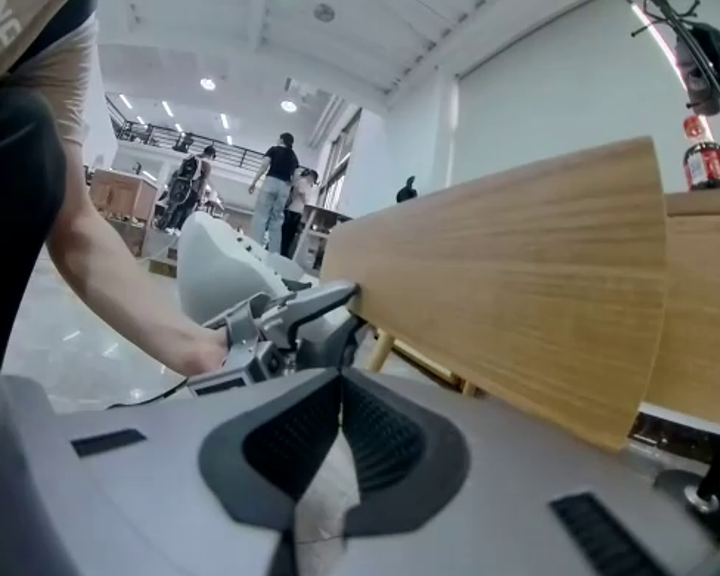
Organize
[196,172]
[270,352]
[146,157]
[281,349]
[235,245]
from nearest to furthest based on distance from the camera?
[270,352] < [281,349] < [235,245] < [196,172] < [146,157]

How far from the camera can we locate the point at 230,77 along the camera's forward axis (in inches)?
156.27

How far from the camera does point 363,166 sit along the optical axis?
320.7cm

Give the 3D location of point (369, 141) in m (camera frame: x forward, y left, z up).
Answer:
(3.179, -0.189, 2.396)

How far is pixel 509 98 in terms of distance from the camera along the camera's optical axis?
122.7 centimetres

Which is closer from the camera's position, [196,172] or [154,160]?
[196,172]

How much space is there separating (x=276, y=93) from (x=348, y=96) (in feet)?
14.86

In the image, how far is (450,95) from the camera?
1.73m

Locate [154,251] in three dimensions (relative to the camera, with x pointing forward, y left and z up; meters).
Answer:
(1.848, 2.244, 0.333)

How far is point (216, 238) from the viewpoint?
62.0cm

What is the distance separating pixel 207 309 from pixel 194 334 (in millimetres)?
507

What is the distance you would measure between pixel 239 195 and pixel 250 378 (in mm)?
9039

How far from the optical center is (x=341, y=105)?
4.88 meters

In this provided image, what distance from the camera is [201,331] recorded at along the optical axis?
212 mm

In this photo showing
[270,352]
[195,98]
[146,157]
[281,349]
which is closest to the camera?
[270,352]

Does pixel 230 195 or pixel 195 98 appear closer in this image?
pixel 195 98

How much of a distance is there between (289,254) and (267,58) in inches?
109.69

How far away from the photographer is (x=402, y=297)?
20.0 cm

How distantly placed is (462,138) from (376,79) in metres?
1.79

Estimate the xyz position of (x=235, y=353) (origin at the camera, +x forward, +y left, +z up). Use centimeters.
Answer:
(18.2, 11.1, -6.2)

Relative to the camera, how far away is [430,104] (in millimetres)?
1828

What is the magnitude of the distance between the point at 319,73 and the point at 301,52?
39.8cm

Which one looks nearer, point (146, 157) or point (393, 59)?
point (393, 59)
